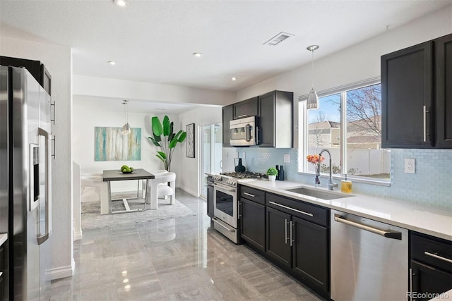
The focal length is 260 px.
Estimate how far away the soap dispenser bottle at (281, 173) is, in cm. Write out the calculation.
Edge pixels: (281, 165), (280, 180)
Real span ≈ 22.4 cm
Span in pixels = √((281 - 280)² + (180 - 165)²) = 15 px
Depth = focal length × real span / span in pixels = 260 × 22.4 / 15 = 388.3 cm
